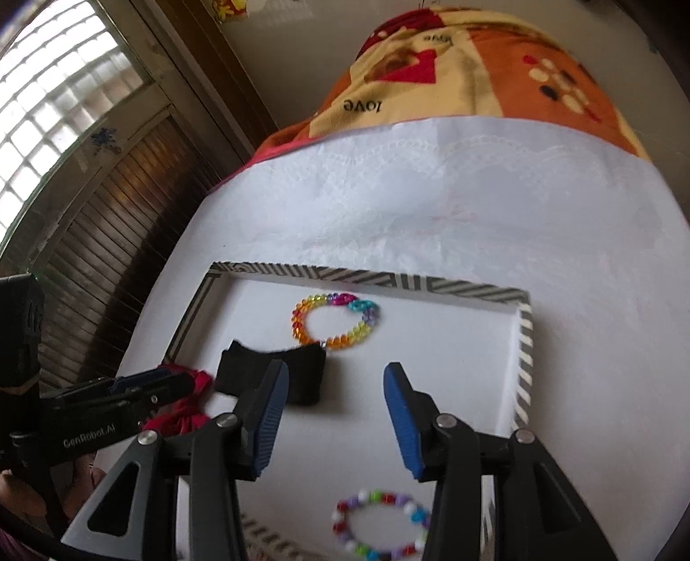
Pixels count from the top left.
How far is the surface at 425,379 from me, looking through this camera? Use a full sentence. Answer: Measured from the camera, the surface at 425,379 is 0.192 m away.
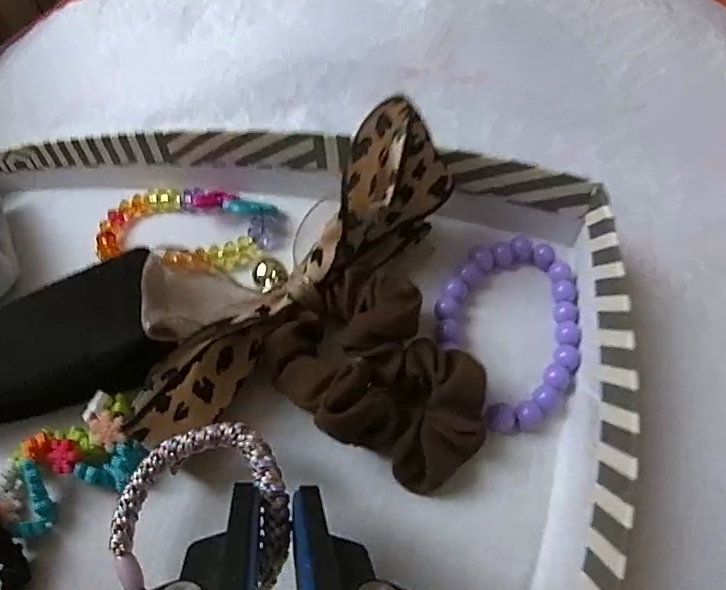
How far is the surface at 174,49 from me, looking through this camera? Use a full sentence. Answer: Measured from the camera, the surface at 174,49 is 0.261 m away.
